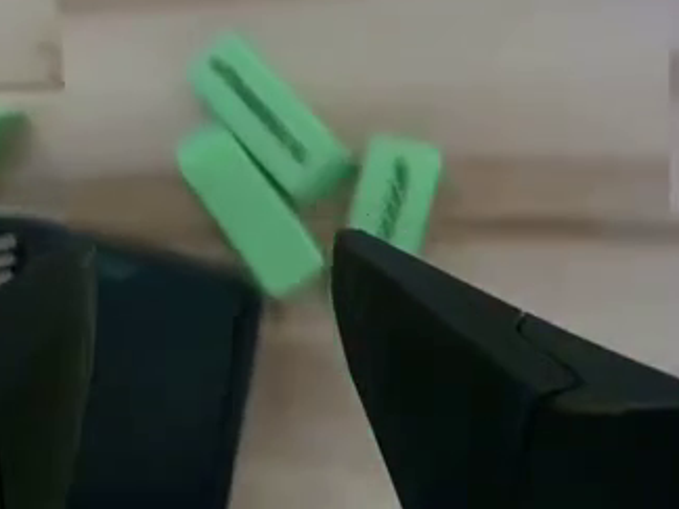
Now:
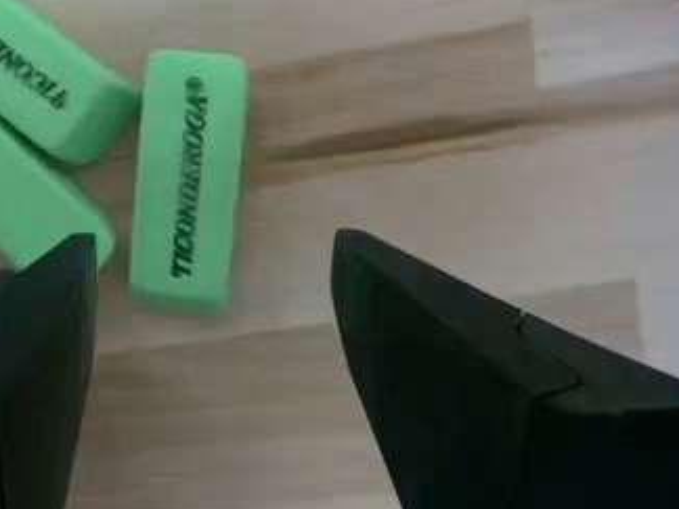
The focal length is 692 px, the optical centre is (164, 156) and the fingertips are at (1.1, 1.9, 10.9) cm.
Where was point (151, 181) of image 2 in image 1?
[358, 225]
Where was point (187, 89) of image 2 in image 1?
[395, 165]
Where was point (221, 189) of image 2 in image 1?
[408, 239]
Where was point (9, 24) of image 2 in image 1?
[278, 101]
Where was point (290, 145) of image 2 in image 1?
[465, 217]
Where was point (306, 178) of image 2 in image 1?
[472, 242]
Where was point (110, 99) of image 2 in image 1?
[338, 163]
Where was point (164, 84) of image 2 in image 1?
[379, 159]
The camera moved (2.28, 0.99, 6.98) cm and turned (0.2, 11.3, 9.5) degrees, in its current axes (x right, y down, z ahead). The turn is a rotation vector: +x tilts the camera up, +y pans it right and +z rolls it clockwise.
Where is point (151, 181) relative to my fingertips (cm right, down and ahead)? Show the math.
Same point in image 1: (358, 225)
Lens distortion: small
Without the rotation = (358, 225) rotated by (-0.2, -11.3, -9.5) degrees = (226, 204)
Shift in x = 226 − 151 = 75 px
Pixels from centre = 226 − 164 = 62 px
Depth = (focal length × move right − pixels from centre × move ahead) / shift = (692 × 2.28 − 62 × 6.98) / 75 = (1577.76 − 432.76) / 75 = 1145 / 75 = 15.3 cm
Right of the camera = (x − centre x) × depth / focal length = (151 − 164) × 15.3 / 692 = -0.3 cm
Down from the camera = (y − centre y) × depth / focal length = (181 − 156) × 15.3 / 692 = 0.6 cm
Offset = (right, down, depth) − fingertips = (-0.3, 0.6, 15.3) − (1.1, 1.9, 10.9) = (-1.4, -1.3, 4.4) cm
If I closed now, would that point be between the fingertips? no
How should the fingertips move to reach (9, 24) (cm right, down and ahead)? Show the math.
Same point in image 1: (278, 101)
Lens distortion: small
Without the rotation = (278, 101) rotated by (-0.2, -11.3, -9.5) degrees = (131, 97)
Shift in x = 131 − 9 = 122 px
Pixels from centre = 131 − 164 = -33 px
Depth = (focal length × move right − pixels from centre × move ahead) / shift = (692 × 2.28 − (-33) × 6.98) / 122 = (1577.76 − (-230.34)) / 122 = 1808.1 / 122 = 14.8 cm
Right of the camera = (x − centre x) × depth / focal length = (9 − 164) × 14.8 / 692 = -3.3 cm
Down from the camera = (y − centre y) × depth / focal length = (24 − 156) × 14.8 / 692 = -2.8 cm
Offset = (right, down, depth) − fingertips = (-3.3, -2.8, 14.8) − (1.1, 1.9, 10.9) = (-4.4, -4.7, 3.9) cm
If I closed now, would that point be between the fingertips? no
